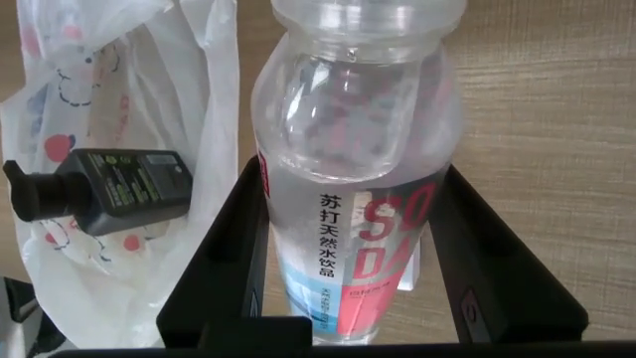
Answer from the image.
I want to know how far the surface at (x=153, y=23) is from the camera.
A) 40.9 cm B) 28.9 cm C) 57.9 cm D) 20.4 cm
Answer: B
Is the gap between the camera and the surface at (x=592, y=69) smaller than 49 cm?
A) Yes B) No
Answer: A
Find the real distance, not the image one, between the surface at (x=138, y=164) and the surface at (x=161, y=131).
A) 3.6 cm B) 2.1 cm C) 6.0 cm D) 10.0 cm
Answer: C
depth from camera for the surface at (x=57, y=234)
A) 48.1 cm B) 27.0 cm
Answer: B
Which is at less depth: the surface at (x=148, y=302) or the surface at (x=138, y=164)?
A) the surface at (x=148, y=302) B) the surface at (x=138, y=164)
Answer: A
